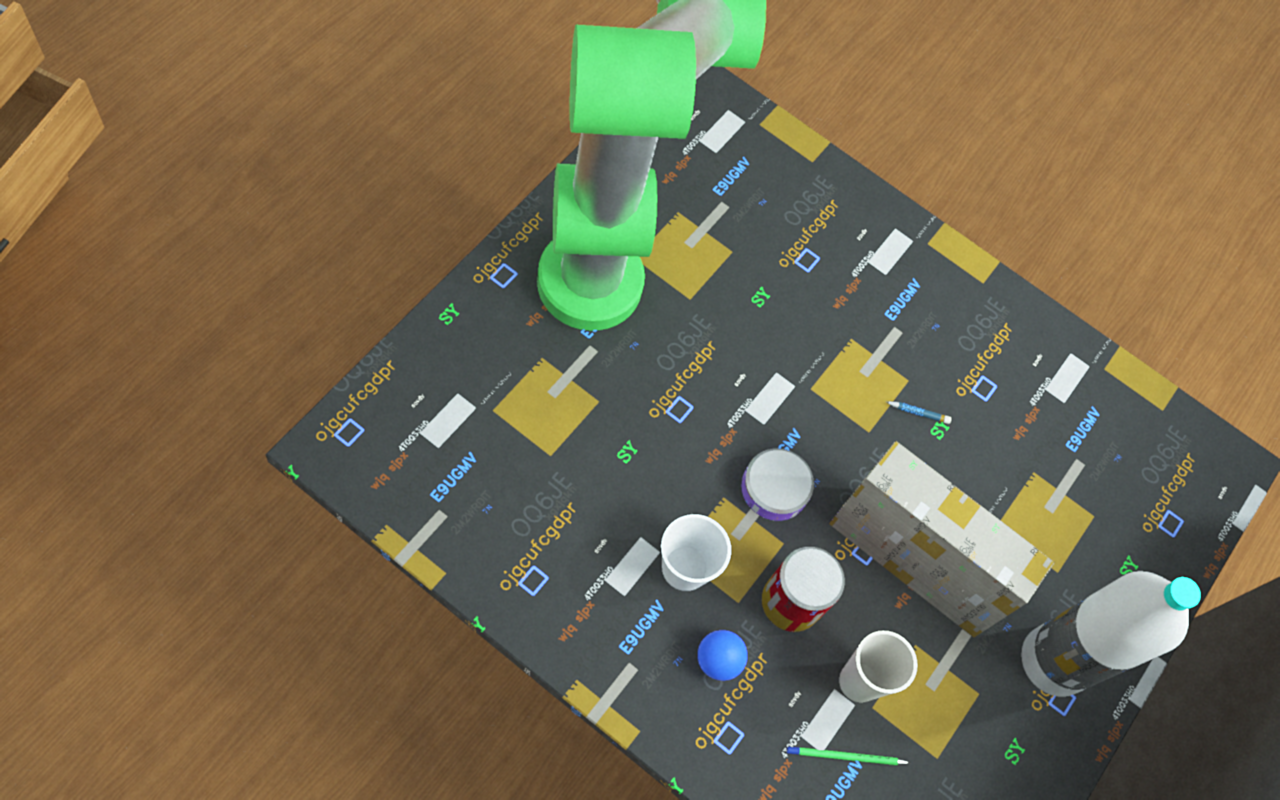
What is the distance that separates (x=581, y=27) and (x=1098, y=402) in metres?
0.897

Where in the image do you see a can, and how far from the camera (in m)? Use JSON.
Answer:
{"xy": [777, 484], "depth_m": 1.594}

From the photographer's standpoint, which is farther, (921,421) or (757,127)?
(757,127)

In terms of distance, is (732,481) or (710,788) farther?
(732,481)

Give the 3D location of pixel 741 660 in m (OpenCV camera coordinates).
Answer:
(0.116, 0.297, 1.488)

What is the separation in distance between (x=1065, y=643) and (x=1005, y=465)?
0.940ft

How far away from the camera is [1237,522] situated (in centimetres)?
169.1

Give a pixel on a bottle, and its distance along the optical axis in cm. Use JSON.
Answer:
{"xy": [1109, 632], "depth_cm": 137.4}

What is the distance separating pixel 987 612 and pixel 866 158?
1.305 meters

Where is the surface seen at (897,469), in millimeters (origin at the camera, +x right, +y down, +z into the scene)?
(292, 79, 1478)

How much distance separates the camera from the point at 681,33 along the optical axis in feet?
4.163

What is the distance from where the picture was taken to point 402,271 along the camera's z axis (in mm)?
2366

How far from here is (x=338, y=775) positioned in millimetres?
2007

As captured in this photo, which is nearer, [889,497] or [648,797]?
[889,497]

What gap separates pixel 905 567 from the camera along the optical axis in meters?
1.567

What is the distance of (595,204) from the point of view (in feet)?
4.774

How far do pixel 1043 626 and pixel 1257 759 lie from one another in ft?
1.041

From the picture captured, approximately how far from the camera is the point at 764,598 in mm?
1550

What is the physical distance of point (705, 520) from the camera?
151.7cm
